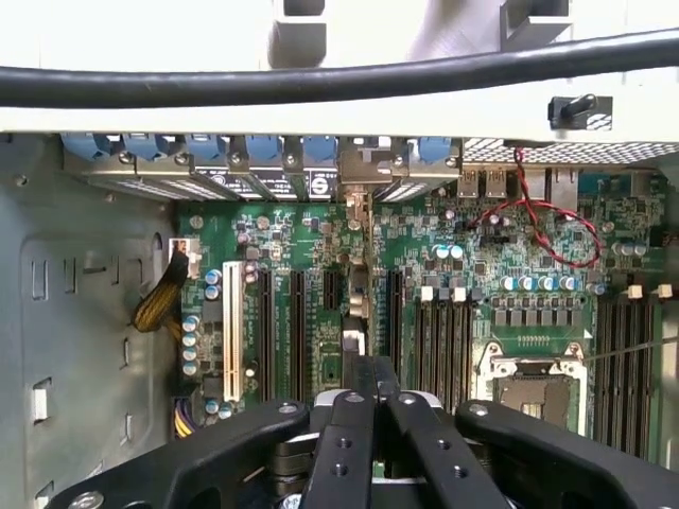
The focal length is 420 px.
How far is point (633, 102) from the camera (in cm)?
12.1
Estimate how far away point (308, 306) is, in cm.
27.0
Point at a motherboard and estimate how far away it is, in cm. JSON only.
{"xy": [298, 286], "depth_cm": 26.3}
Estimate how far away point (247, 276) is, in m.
0.26
